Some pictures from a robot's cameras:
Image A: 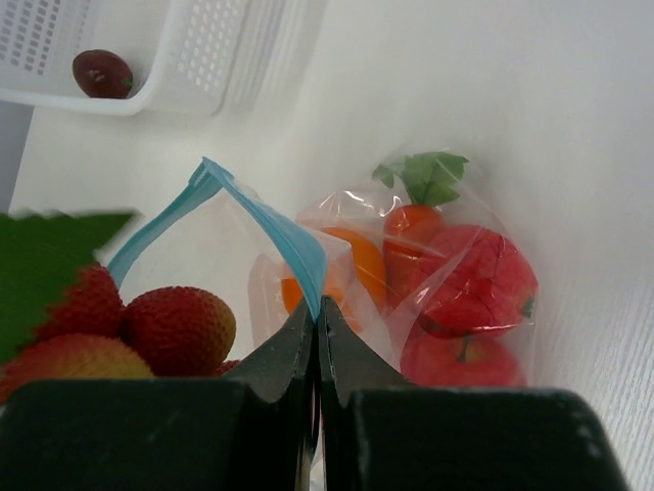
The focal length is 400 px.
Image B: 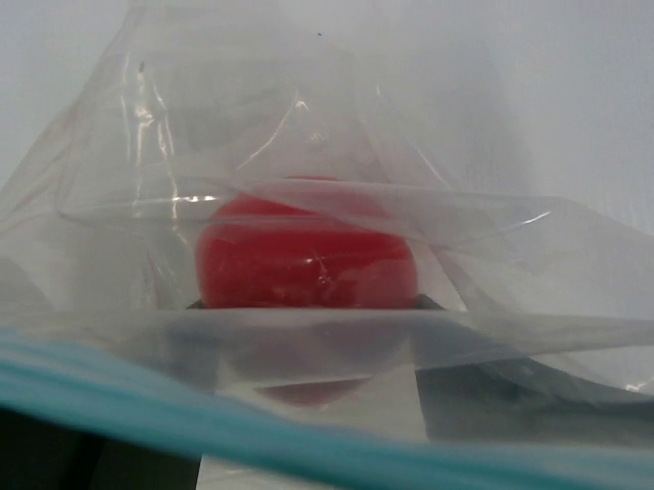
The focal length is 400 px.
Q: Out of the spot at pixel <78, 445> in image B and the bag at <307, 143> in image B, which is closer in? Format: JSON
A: {"estimate": "spot at pixel <78, 445> in image B"}
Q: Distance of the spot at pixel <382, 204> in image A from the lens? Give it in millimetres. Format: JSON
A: {"estimate_mm": 317}
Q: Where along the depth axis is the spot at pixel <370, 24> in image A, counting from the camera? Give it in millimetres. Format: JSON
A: {"estimate_mm": 341}
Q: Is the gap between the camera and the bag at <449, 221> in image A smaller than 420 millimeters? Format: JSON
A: {"estimate": true}
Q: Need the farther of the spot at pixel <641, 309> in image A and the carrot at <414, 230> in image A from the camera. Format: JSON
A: {"estimate": "carrot at <414, 230> in image A"}
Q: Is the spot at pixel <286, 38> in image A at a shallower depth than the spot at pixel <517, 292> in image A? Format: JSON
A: {"estimate": false}
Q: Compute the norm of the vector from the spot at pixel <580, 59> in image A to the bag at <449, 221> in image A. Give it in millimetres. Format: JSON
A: {"estimate_mm": 134}
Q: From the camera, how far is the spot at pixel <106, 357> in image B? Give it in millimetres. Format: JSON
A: {"estimate_mm": 86}
